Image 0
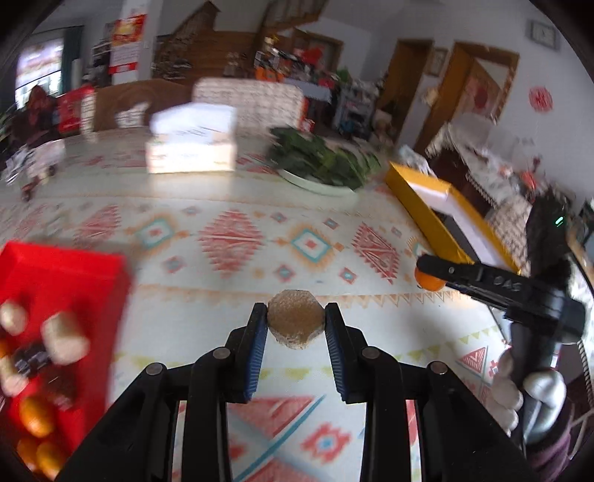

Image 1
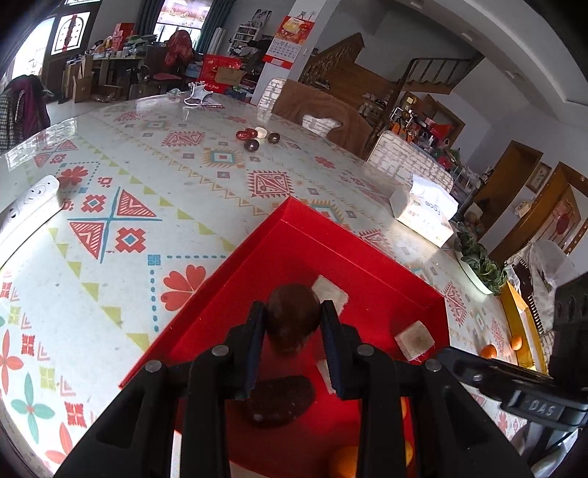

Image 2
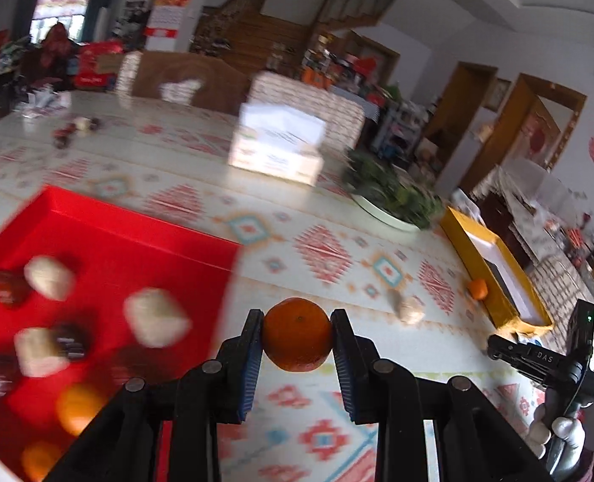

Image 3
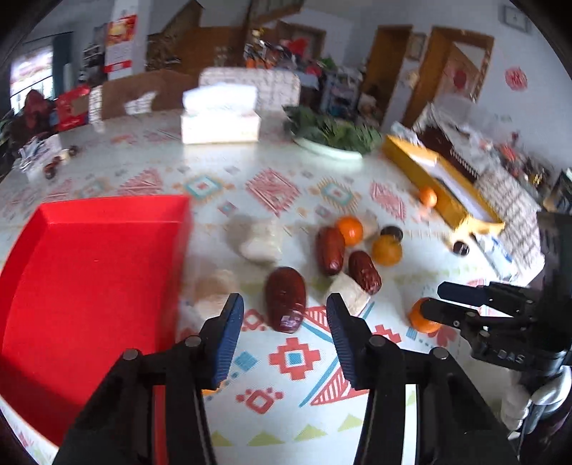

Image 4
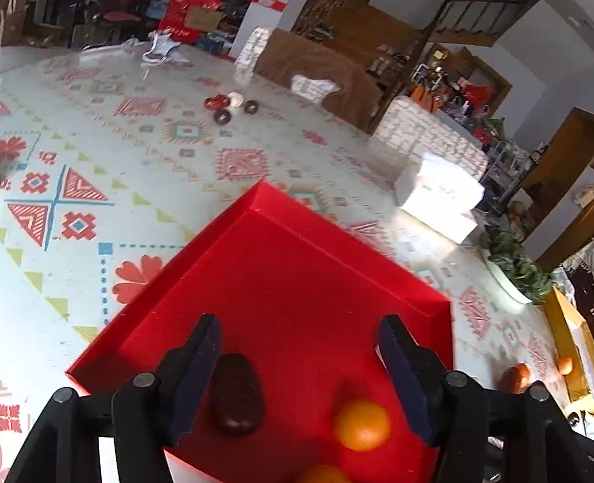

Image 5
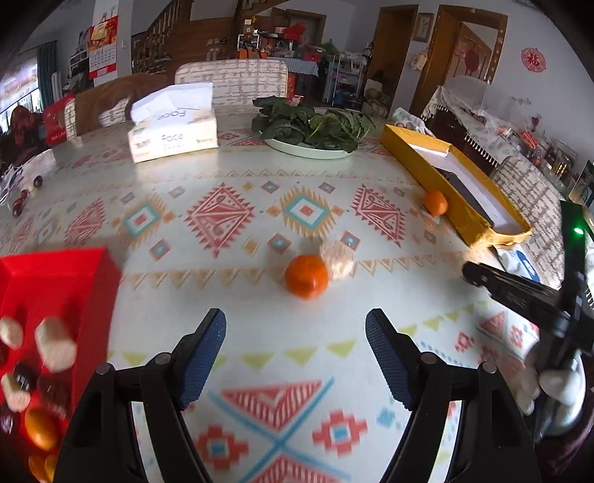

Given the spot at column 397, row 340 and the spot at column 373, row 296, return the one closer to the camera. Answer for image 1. The spot at column 397, row 340.
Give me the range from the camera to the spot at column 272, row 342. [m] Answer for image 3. 0.152 meters.
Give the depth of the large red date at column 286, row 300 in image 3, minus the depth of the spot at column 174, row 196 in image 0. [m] -0.132 meters.
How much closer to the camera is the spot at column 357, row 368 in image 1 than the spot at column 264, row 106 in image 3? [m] 0.701 meters.
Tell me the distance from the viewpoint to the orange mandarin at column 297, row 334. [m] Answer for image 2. 0.106 meters.
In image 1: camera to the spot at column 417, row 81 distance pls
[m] 3.178 meters.
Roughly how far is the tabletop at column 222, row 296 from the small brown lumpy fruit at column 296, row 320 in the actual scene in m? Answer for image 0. 0.105 meters.
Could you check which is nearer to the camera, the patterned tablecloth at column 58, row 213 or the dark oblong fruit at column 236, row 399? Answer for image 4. The dark oblong fruit.
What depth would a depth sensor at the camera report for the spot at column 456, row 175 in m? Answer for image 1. 3.053 meters.
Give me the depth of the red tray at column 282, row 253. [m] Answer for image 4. 0.275 meters.
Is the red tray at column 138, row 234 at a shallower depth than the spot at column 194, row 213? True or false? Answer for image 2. True.
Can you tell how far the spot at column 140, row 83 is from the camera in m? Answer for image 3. 0.543 meters.
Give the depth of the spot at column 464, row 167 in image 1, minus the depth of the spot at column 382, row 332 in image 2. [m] 2.664 meters.
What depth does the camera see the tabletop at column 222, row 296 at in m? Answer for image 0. 0.197 meters.
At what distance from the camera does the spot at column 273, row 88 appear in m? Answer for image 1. 0.773 meters.
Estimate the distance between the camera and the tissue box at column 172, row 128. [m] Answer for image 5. 0.261 meters.
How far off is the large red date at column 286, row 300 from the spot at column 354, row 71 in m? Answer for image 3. 4.209 meters.
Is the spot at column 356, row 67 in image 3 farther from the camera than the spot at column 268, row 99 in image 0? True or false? True.
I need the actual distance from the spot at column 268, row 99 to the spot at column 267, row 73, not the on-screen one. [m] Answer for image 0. 1.826 meters.
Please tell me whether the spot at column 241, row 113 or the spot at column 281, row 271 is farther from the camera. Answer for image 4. The spot at column 241, row 113.
